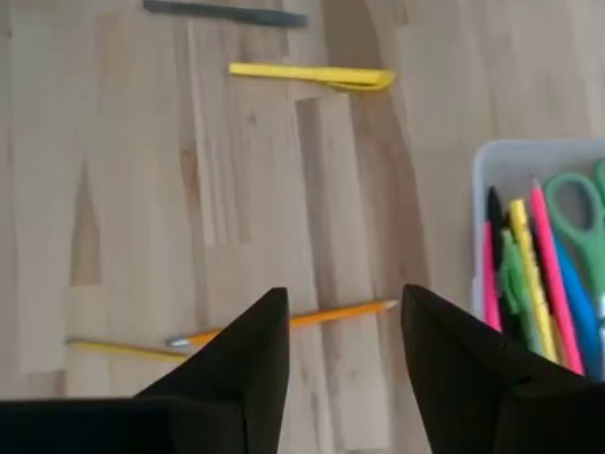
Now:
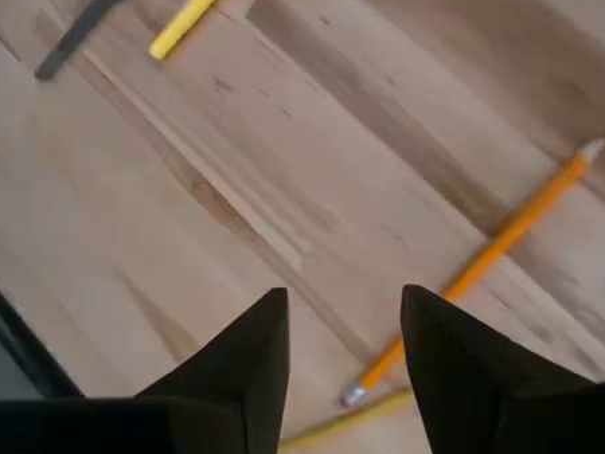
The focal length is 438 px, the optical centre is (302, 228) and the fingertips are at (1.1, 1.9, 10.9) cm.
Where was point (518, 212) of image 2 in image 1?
[340, 308]
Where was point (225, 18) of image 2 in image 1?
[284, 90]
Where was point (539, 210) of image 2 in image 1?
[350, 313]
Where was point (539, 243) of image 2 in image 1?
[338, 330]
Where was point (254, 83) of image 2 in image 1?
[270, 135]
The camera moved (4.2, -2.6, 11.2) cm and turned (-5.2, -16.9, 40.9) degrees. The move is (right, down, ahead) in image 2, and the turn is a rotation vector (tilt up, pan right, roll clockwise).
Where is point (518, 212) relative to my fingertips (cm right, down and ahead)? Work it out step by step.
Same point in image 1: (340, 308)
Lens distortion: small
Corrected for the turn = (340, 308) rotated by (5.2, 16.9, -40.9) degrees = (500, 181)
Parallax in y = 181 − 212 = -31 px
Pixels from centre = 181 − 228 = -47 px
Depth = (focal length × move down − pixels from centre × move ahead) ÷ parallax = (438 × (-2.6) − (-47) × 11.2) ÷ (-31) = (-1138.8 − (-526.4)) ÷ (-31) = -612.4 ÷ (-31) = 19.8 cm
Right of the camera = (x − centre x) × depth ÷ focal length = (518 − 302) × 19.8 ÷ 438 = 9.8 cm
Down from the camera = (y − centre y) × depth ÷ focal length = (212 − 228) × 19.8 ÷ 438 = -0.7 cm
Offset = (right, down, depth) − fingertips = (9.8, -0.7, 19.8) − (1.1, 1.9, 10.9) = (8.7, -2.6, 8.9) cm
If I closed now, would that point be between the fingertips? no
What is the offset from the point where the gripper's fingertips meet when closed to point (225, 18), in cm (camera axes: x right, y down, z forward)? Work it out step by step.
Same point in image 1: (284, 90)
Lens distortion: small
Corrected for the turn = (284, 90) rotated by (5.2, 16.9, -40.9) degrees = (302, 51)
Parallax in x = 302 − 225 = 77 px
Pixels from centre = 302 − 302 = 0 px
Depth = (focal length × move right − pixels from centre × move ahead) ÷ parallax = (438 × 4.2 − 0 × 11.2) ÷ 77 = (1839.6 − 0) ÷ 77 = 1839.6 ÷ 77 = 23.9 cm
Right of the camera ≈ -4.3 cm
Down from the camera ≈ -11.6 cm
Offset = (right, down, depth) − fingertips = (-4.3, -11.6, 23.9) − (1.1, 1.9, 10.9) = (-5.4, -13.5, 13.0) cm
If I closed now, would that point be between the fingertips? no
